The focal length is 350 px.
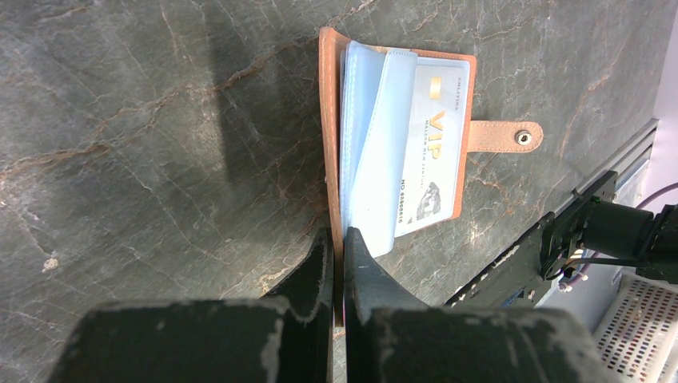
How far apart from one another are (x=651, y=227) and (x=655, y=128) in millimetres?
332

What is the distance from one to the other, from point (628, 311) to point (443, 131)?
0.74 m

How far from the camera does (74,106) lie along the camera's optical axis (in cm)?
10.4

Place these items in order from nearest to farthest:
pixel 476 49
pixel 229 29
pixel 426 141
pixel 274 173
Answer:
pixel 229 29, pixel 274 173, pixel 426 141, pixel 476 49

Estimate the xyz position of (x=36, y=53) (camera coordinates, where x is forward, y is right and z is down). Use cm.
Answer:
(9.6, -8.6, -3.9)

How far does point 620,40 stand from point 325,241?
43.6 cm

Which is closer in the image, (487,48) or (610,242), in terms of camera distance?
(487,48)

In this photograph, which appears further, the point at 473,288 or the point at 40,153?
the point at 473,288

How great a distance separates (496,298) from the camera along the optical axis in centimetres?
34.2

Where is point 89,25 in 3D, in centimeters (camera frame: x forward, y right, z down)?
(10.1, -7.5, -4.9)

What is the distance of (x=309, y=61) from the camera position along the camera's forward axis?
0.487ft

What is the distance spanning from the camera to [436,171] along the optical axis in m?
0.20

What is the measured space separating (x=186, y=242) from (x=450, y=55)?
172 mm

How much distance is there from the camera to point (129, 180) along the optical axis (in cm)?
11.8

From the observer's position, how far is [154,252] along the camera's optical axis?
12.9cm

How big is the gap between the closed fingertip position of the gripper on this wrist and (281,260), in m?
0.04

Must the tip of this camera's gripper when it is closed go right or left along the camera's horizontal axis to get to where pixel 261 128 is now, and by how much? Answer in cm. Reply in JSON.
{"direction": "left", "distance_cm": 3.2}

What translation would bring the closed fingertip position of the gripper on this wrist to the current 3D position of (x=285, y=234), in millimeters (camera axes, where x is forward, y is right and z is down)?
(15, -26, 1)

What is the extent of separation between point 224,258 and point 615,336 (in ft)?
2.56

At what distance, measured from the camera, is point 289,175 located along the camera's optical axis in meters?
0.16

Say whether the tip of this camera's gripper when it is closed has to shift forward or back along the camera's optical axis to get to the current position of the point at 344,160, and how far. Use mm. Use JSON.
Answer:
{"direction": "back", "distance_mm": 23}

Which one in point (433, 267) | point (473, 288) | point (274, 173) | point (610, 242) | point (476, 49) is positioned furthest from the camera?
point (610, 242)

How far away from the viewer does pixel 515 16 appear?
0.24 metres

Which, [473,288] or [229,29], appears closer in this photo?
[229,29]

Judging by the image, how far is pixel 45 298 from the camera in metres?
0.11

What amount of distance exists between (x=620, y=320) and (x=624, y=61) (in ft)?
1.71

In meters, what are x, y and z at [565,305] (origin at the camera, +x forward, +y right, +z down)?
(0.498, 0.322, 0.164)
